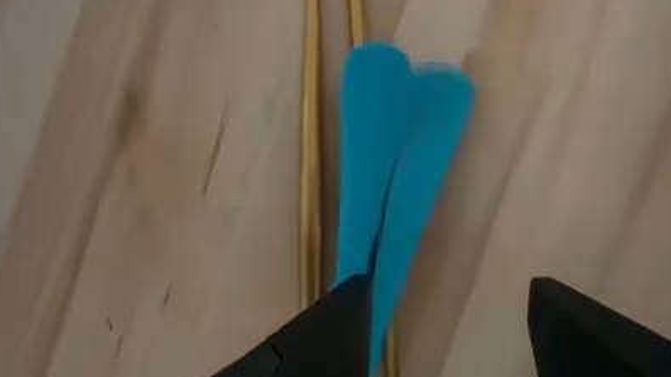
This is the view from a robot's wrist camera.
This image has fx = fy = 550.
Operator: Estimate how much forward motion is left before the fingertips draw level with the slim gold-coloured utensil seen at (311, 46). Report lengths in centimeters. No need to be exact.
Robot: 6 centimeters
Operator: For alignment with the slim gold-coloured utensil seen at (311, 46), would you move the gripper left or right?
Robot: Left
